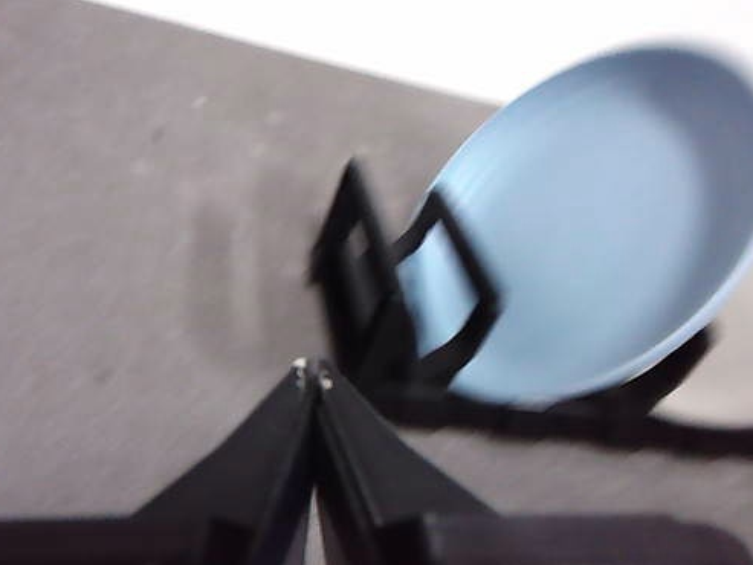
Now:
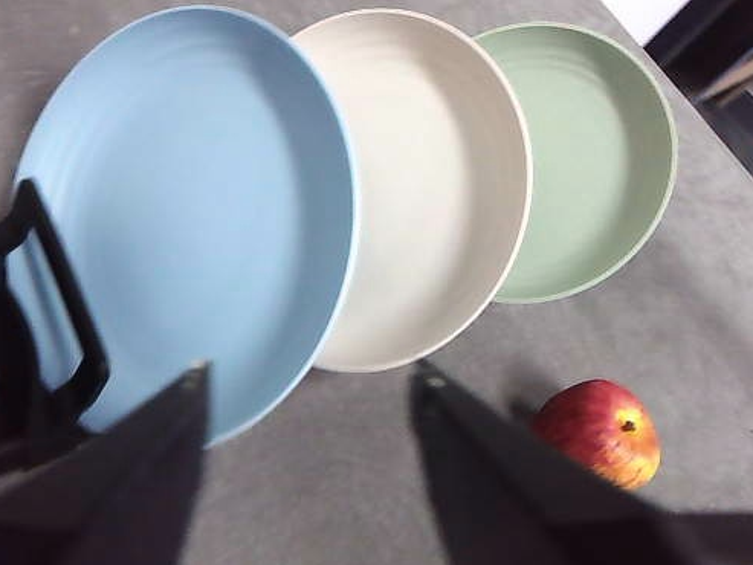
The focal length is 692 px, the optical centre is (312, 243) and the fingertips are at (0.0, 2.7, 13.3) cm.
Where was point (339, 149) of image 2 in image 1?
out of view
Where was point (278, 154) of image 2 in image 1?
[676, 160]
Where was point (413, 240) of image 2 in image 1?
out of view
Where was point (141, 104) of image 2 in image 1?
[543, 142]
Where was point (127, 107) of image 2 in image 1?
[533, 142]
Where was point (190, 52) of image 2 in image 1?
[595, 95]
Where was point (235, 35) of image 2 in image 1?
[647, 71]
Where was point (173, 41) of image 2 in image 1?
[581, 88]
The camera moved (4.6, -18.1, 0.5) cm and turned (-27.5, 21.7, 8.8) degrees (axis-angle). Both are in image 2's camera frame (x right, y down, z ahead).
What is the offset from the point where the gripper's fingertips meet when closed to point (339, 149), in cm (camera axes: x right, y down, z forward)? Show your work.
In image 1: out of view, so can't triangulate
Depth ~ 29.4 cm
Right of the camera = (x - centre x) * depth / focal length = (339 - 312) * 29.4 / 692 = 1.1 cm
Down from the camera = (y - centre y) * depth / focal length = (149 - 243) * 29.4 / 692 = -4.0 cm
Offset = (right, down, depth) - fingertips = (1.1, -4.0, 29.4) - (0.0, 2.7, 13.3) = (1.1, -6.7, 16.1) cm
If I closed now, would that point be between the fingertips? no
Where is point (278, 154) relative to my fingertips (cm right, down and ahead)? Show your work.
In image 1: (676, 160)
Lens distortion: small
With the camera's turn undone = (676, 160) rotated by (27.5, -21.7, -8.8) degrees = (377, -239)
Parallax in y = -239 - 154 = -393 px
Pixels from centre = -239 - 243 = -482 px
Depth = (focal length * move down - pixels from centre * move ahead) / parallax = (692 * (-18.1) - (-482) * 0.5) / (-393) = (-12525.2 - (-241)) / (-393) = -12284.2 / (-393) = 31.3 cm
Right of the camera = (x - centre x) * depth / focal length = (278 - 312) * 31.3 / 692 = -1.5 cm
Down from the camera = (y - centre y) * depth / focal length = (154 - 243) * 31.3 / 692 = -4.0 cm
Offset = (right, down, depth) - fingertips = (-1.5, -4.0, 31.3) - (0.0, 2.7, 13.3) = (-1.5, -6.7, 18.0) cm
If I closed now, would that point be between the fingertips? no
